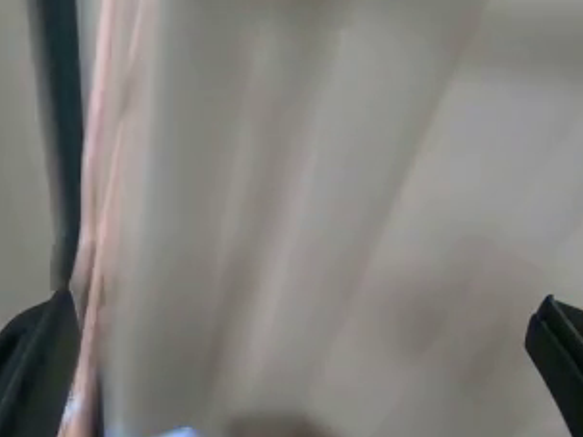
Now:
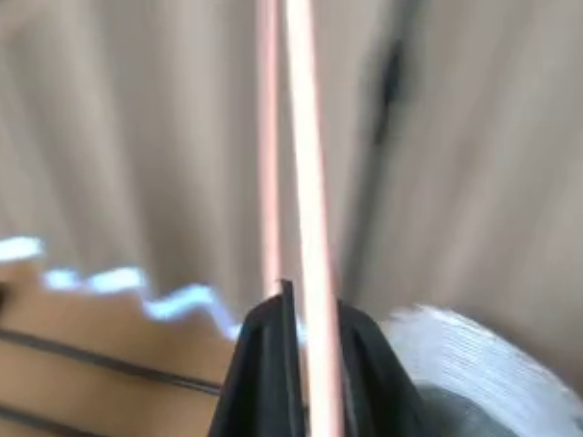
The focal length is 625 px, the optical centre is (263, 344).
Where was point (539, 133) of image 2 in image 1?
[331, 265]
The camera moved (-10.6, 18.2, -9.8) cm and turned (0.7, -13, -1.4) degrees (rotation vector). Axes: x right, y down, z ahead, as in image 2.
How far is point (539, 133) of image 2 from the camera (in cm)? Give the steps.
Match in image 1: (331, 265)
Lens distortion: small
With the camera's turn undone = (331, 265) rotated by (-0.7, 13, 1.4) degrees = (483, 272)
Parallax in y = 272 − 133 = 139 px
Pixels from centre = 272 − 344 = -72 px
Depth = (focal length × move down − pixels from centre × move ahead) / parallax = (625 × 18.2 − (-72) × (-9.8)) / 139 = (11375 − 705.6) / 139 = 10669.4 / 139 = 76.8 cm
